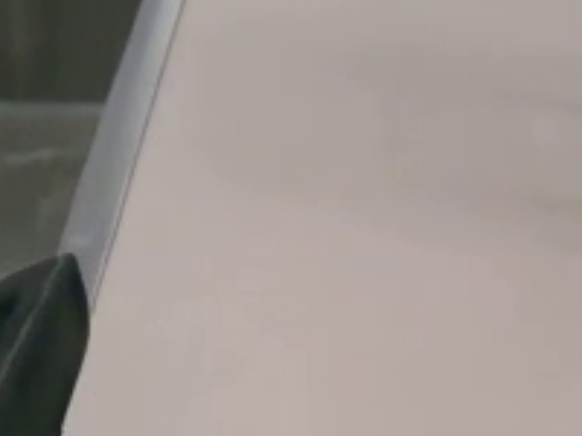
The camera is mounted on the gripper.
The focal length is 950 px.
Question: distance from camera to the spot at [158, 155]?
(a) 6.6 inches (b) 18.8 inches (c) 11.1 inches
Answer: (b) 18.8 inches

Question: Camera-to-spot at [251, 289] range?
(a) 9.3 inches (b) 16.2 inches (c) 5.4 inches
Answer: (b) 16.2 inches

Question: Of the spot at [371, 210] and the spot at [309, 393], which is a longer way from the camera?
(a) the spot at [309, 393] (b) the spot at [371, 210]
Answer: (b) the spot at [371, 210]

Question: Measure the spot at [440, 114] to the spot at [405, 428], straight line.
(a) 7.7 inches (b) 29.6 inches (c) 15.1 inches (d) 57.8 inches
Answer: (a) 7.7 inches

